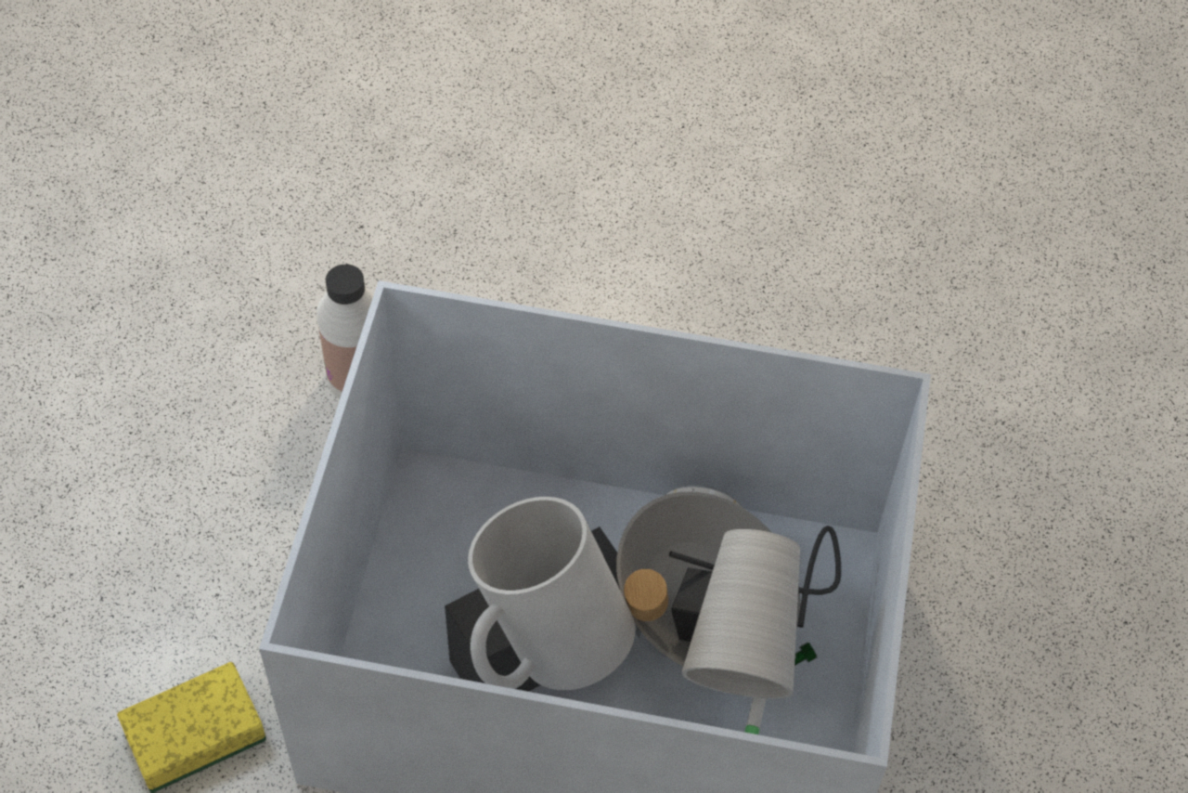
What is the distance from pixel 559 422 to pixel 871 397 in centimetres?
25.0

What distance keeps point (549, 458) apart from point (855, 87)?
519mm

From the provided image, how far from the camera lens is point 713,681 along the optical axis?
4.279ft

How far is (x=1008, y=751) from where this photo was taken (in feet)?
4.60

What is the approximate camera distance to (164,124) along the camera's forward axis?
1.73 metres

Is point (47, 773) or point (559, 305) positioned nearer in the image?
point (47, 773)

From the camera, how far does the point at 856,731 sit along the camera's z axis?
1.37m

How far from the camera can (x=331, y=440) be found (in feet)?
4.20

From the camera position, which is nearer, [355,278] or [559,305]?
[355,278]

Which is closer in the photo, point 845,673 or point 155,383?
point 845,673

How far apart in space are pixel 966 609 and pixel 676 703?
24.4cm

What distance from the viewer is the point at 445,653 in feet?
4.70

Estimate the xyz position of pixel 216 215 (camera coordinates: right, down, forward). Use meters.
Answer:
(-0.335, -0.160, 1.669)

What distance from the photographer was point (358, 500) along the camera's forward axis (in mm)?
1397

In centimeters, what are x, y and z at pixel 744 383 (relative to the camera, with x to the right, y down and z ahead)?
(11.0, -0.9, 136.7)

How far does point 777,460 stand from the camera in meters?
1.44

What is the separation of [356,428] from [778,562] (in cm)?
31.6
